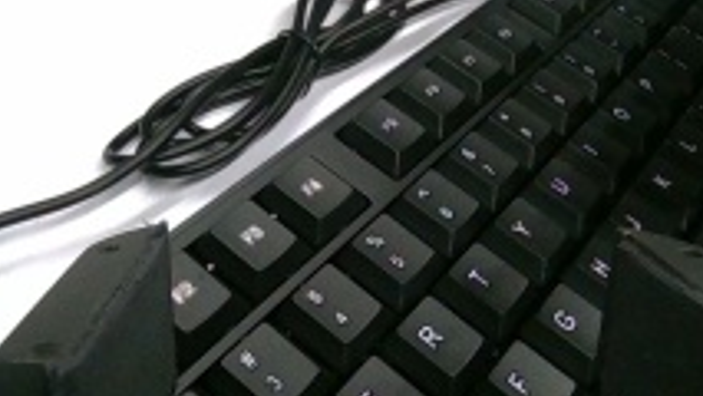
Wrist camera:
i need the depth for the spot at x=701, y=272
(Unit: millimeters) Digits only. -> 81
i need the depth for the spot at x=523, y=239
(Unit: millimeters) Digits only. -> 160
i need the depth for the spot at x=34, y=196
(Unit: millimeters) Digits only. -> 168
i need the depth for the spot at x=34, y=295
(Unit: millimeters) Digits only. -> 151
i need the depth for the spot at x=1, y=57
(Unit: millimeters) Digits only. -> 195
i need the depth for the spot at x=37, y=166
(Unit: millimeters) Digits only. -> 174
